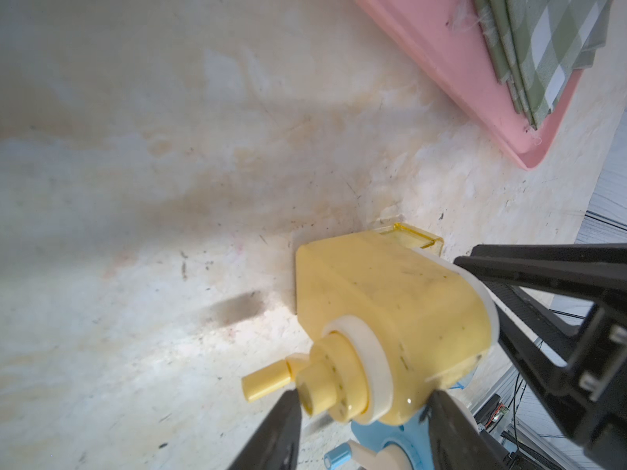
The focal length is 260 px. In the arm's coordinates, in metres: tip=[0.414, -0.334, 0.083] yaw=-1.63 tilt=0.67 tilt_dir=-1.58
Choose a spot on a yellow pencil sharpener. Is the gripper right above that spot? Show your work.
Yellow pencil sharpener: pixel (391, 321)
Going straight down, the gripper lands at: (352, 391)
Offset right in the image ≈ 0.013 m
Offset up in the image ≈ 0.026 m
Image right, in the arm's axes = (cos(yaw), sin(yaw)) = (cos(-1.63), sin(-1.63)) = (-0.059, -0.998)
Image up, in the arm's axes = (-sin(yaw), cos(yaw)) = (0.998, -0.059)
Move = offset right · image right + offset up · image up = 0.013 · (-0.059, -0.998) + 0.026 · (0.998, -0.059) = (0.025, -0.015) m
Target = tip + move = (0.414, -0.334) + (0.025, -0.015) = (0.439, -0.349) m
Distance to move = √(0.025² + (-0.015)²) = 0.029 m
Lined up (within 0.02 m)? 0.029 ≥ 0.02, so no
